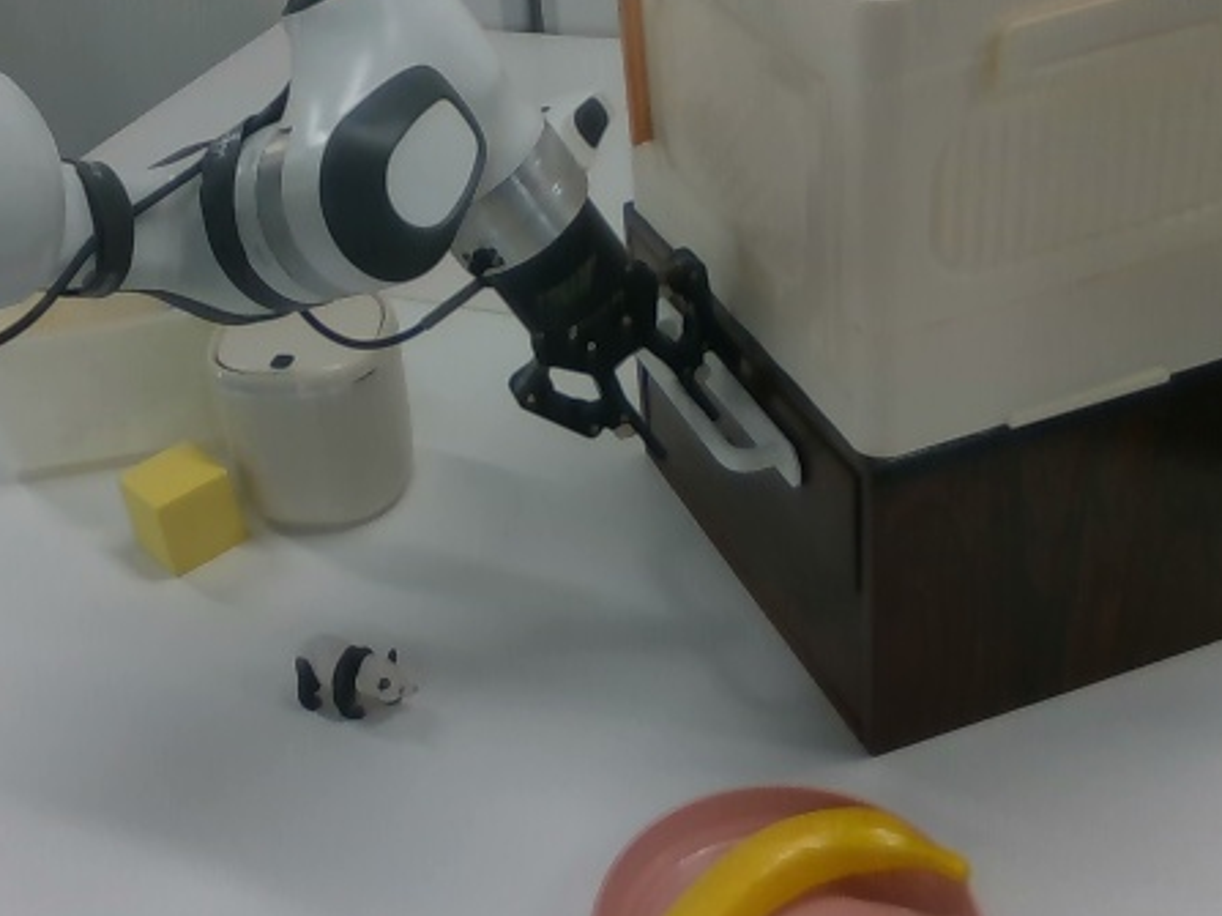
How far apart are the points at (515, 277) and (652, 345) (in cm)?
10.3
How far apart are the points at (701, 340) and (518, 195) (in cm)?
16.9
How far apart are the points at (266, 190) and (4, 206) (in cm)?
18.9
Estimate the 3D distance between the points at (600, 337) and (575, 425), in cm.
5.7
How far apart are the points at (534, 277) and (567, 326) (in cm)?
3.8
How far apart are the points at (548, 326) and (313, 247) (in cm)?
18.5
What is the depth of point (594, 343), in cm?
95.5
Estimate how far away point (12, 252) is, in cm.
64.4
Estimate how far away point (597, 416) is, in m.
0.993
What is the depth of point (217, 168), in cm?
83.7
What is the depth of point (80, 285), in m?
0.806
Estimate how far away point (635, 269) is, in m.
0.952
